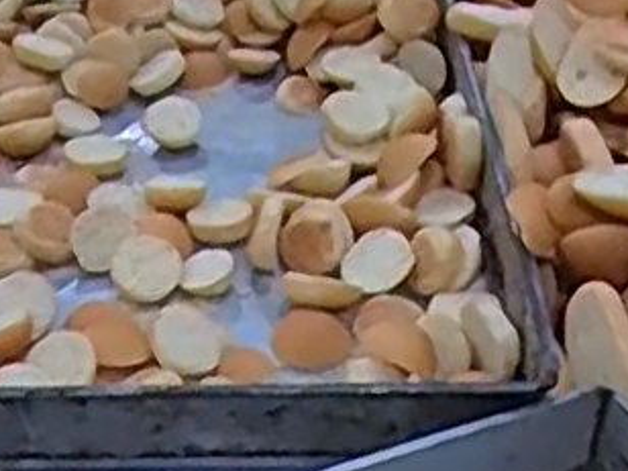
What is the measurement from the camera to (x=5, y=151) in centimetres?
81.9

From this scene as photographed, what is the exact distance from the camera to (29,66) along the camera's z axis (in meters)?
0.863

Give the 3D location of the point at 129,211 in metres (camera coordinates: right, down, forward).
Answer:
(-0.114, -0.015, 0.752)

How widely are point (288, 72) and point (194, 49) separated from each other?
2.89 inches

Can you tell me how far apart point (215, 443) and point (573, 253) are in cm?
20.8

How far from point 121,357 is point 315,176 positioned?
19.0 centimetres

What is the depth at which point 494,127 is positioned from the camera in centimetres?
73.5

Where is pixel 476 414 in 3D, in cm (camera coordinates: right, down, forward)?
(7.4, 8.2, 57.8)

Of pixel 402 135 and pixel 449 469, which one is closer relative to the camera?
pixel 449 469

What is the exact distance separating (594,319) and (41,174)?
1.196 ft

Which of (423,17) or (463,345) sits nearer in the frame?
(463,345)

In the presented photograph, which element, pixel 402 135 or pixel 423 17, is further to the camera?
pixel 423 17

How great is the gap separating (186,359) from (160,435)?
0.054 metres

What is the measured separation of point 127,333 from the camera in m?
0.657

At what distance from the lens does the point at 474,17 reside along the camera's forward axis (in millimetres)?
816

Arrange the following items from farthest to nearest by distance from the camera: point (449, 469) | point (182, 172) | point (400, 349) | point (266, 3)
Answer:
1. point (266, 3)
2. point (182, 172)
3. point (400, 349)
4. point (449, 469)

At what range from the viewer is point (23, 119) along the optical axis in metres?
0.840

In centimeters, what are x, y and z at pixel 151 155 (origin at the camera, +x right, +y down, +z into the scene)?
(-10.9, -5.4, 82.3)

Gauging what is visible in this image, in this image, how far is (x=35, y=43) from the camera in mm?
875

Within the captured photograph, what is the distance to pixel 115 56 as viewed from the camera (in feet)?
2.893

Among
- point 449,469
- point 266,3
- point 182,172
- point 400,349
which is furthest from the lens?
point 266,3

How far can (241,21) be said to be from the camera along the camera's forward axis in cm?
91.8

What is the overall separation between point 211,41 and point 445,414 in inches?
16.55
